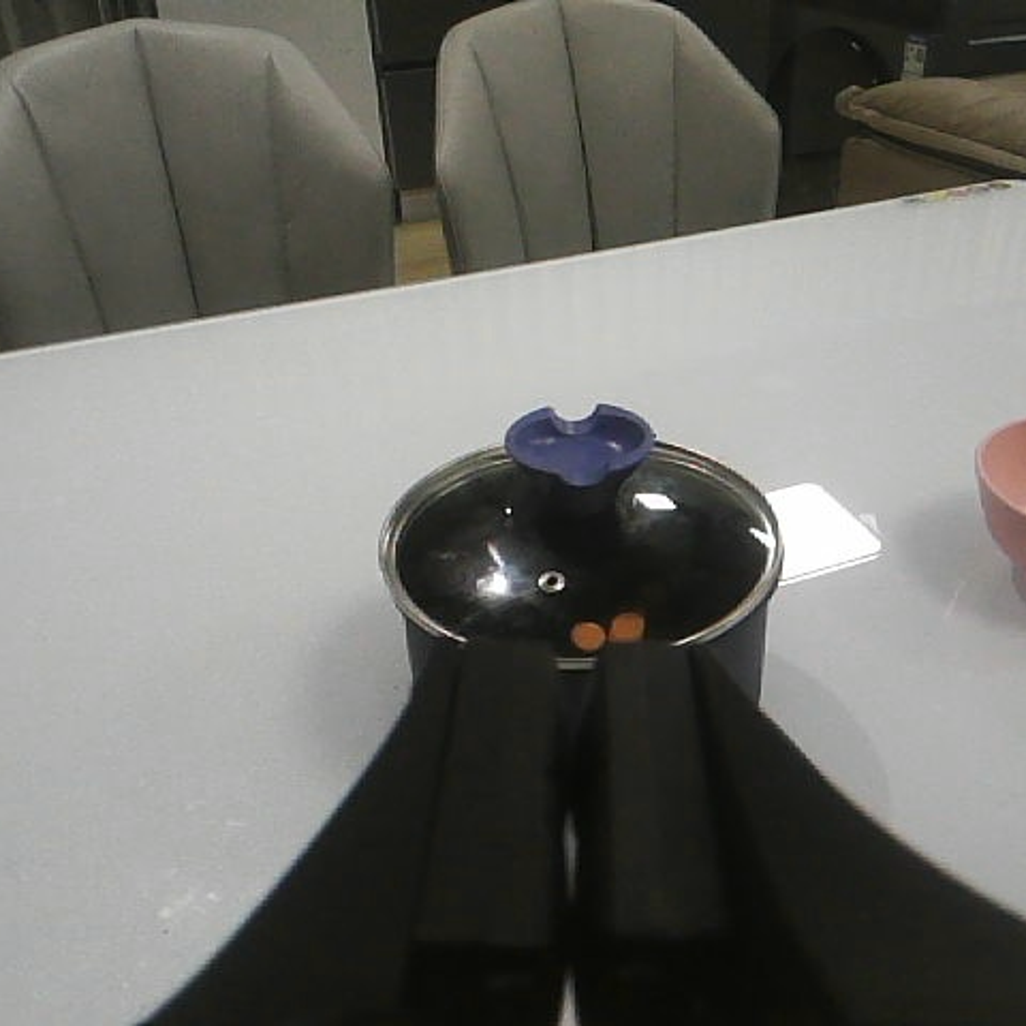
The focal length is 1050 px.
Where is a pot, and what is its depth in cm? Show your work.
Position in the image: (584, 535)
Edges: (383, 572), (780, 544)
Apparent size = sqrt((780 - 383)**2 + (572 - 544)**2) = 398 px
Actual size ~ 16.6 cm
Depth = focal length * actual size / apparent size = 1050 * 16.6 / 398 = 43.8 cm
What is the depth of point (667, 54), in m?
1.394
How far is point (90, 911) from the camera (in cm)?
40.1
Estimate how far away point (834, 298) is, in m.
0.892
